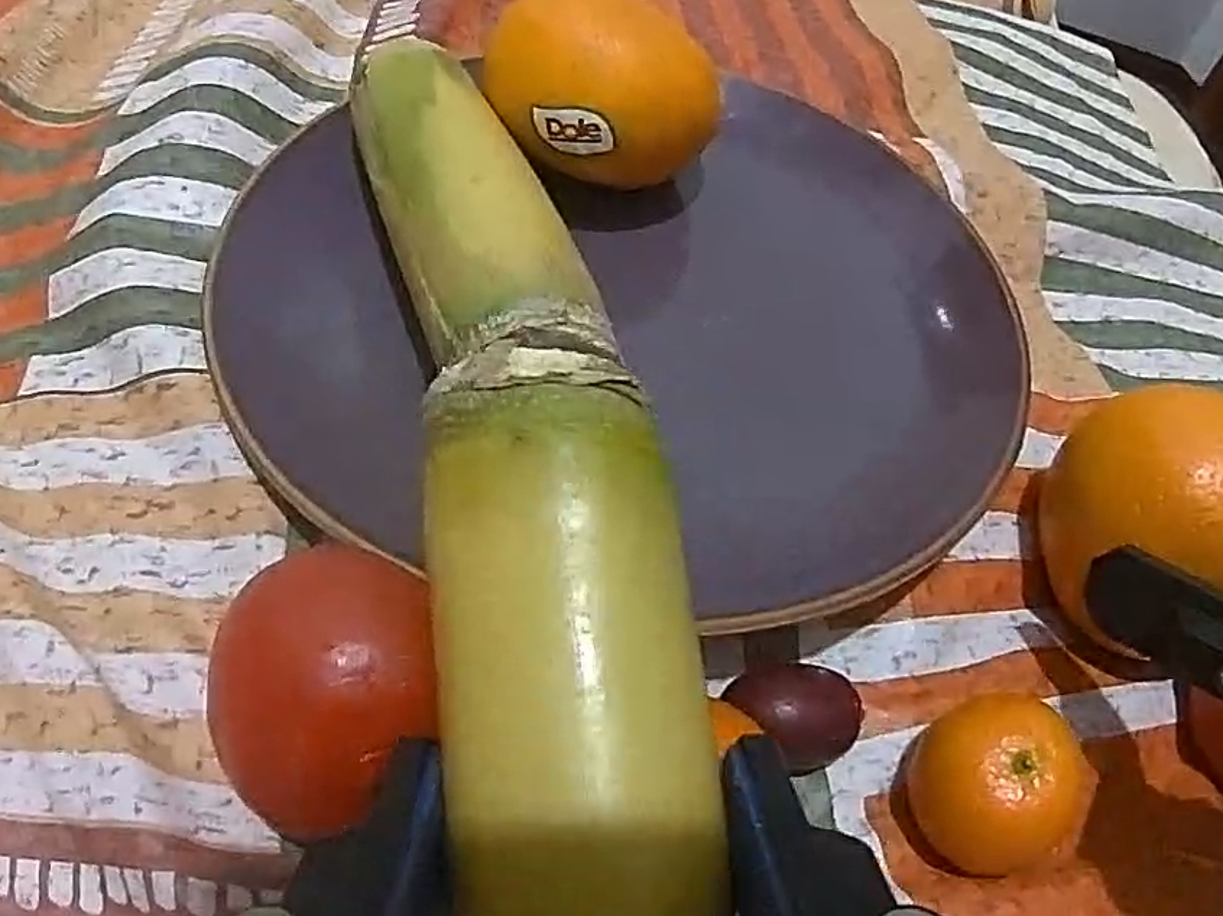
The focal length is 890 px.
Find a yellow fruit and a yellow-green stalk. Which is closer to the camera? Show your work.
Yellow fruit: at (609, 96), depth ≈ 18.8 cm
Yellow-green stalk: at (586, 819), depth ≈ 9.7 cm
Comparison: 9.7 < 18.8
Closer: yellow-green stalk
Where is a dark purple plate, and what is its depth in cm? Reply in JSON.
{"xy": [818, 331], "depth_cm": 21.1}
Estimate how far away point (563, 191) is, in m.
0.218
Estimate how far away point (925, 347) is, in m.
0.204
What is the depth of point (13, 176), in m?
0.205
